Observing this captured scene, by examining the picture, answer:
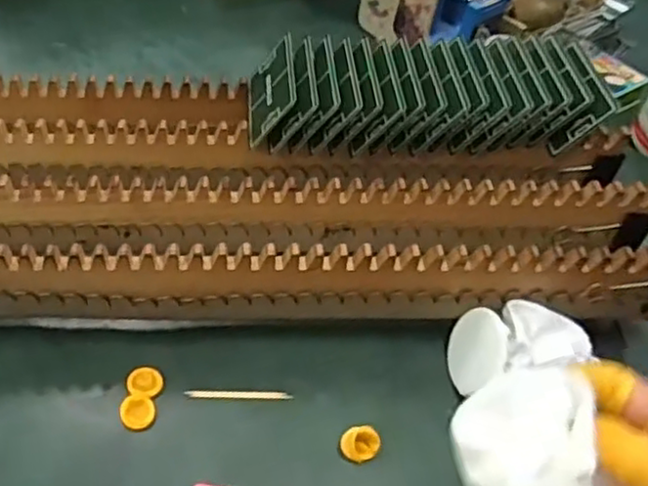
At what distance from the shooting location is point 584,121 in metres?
0.47

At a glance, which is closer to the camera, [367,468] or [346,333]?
[367,468]

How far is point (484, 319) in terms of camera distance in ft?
1.39

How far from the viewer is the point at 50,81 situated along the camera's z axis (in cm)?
46.8

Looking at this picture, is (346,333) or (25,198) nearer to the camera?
(25,198)

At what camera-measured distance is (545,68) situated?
0.49 meters

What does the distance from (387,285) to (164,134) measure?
18.3 centimetres

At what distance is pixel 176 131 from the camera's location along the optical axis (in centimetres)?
45.4

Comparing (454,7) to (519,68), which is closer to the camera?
(519,68)

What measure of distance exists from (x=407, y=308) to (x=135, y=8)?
1.493ft

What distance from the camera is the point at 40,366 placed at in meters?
0.41

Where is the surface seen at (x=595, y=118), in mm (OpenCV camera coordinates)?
(180, -84, 471)

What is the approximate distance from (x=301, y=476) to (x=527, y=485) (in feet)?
0.56

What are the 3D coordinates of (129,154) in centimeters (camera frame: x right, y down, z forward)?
(-13.7, -6.2, 45.6)

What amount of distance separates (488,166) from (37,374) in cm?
34.0

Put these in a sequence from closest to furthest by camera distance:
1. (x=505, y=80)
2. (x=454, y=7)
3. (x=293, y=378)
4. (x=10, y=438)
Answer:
(x=10, y=438), (x=293, y=378), (x=505, y=80), (x=454, y=7)

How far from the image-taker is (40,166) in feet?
1.50

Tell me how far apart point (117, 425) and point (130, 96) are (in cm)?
23.9

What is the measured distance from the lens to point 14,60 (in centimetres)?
60.4

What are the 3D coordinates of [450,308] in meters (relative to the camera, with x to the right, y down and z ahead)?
(0.078, 0.041, 0.439)

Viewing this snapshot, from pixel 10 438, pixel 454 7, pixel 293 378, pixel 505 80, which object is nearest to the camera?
pixel 10 438

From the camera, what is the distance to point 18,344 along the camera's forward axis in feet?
1.35

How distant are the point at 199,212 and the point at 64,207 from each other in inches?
3.42
